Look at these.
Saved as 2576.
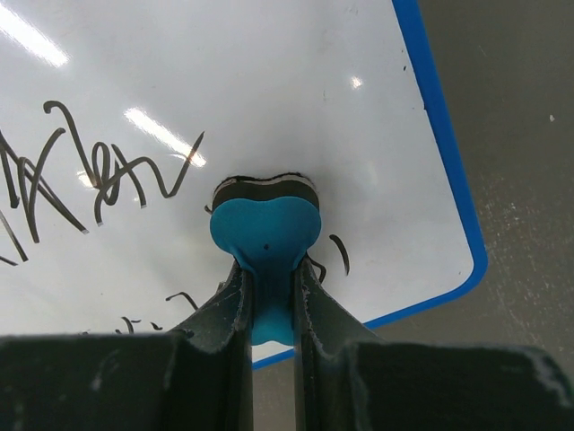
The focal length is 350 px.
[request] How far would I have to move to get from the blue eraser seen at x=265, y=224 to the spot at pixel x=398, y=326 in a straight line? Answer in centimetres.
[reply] 12.0 cm
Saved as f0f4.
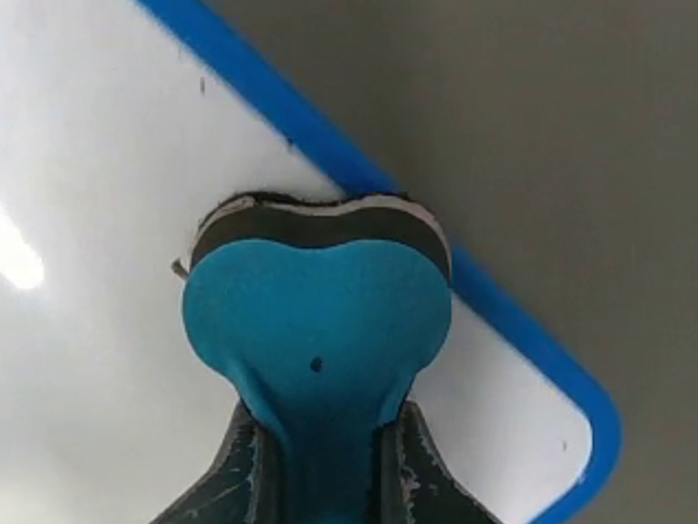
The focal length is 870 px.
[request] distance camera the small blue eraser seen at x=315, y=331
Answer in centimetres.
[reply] 12.1 cm
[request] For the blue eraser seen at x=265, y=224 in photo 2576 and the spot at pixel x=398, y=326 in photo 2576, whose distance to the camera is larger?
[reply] the spot at pixel x=398, y=326 in photo 2576
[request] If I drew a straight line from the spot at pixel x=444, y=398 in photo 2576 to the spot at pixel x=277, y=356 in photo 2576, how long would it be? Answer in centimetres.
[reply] 19.6 cm
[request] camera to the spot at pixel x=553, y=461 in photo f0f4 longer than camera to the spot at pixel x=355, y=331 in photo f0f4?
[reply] yes
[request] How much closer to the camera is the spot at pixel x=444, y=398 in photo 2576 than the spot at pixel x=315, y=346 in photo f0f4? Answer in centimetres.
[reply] 9.1 cm
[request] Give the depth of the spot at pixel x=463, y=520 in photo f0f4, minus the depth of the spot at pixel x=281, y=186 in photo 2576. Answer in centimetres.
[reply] -2.7 cm
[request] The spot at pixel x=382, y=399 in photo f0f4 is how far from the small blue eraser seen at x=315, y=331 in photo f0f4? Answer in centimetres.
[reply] 1.5 cm
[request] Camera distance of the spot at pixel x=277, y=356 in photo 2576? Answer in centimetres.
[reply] 21.3 cm
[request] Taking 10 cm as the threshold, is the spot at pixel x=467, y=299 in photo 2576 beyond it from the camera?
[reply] yes
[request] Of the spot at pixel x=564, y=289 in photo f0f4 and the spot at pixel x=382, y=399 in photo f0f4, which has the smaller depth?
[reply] the spot at pixel x=382, y=399 in photo f0f4
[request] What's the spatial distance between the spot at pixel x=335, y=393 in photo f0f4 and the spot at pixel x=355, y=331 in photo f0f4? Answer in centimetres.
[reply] 1.0 cm
